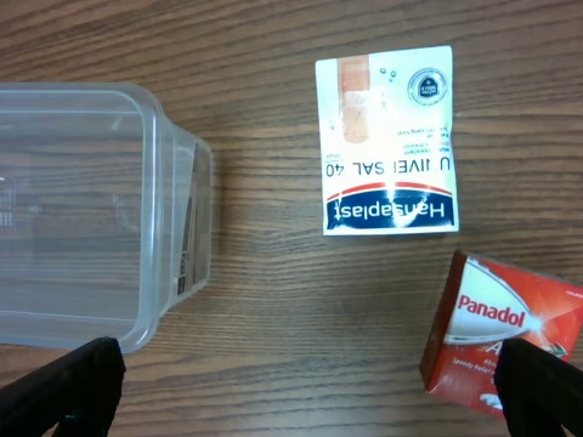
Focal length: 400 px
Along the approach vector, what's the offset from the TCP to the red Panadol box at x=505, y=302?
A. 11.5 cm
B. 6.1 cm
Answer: A.
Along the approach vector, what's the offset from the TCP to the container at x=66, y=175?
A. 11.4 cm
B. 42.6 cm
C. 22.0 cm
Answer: C.
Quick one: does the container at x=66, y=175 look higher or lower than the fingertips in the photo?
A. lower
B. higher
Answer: B.
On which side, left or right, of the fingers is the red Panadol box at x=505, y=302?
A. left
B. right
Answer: B.
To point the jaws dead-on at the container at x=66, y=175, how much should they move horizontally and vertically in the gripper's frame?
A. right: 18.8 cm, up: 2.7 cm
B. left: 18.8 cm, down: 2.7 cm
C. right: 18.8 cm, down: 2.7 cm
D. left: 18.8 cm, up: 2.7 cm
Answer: B.
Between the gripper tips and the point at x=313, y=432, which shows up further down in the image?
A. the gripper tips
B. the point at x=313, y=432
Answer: B.
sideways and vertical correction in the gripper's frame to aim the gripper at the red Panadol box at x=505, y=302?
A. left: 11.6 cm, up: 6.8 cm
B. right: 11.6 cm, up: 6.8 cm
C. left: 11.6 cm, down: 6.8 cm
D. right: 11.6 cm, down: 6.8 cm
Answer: D.
